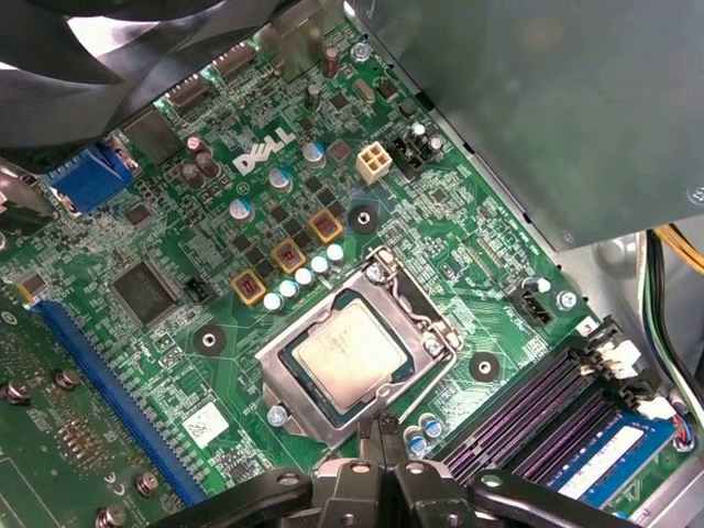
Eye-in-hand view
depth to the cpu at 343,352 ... 0.162 m
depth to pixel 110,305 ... 0.162 m
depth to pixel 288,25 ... 0.148 m
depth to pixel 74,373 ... 0.137 m
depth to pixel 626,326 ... 0.186 m
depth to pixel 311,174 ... 0.175 m
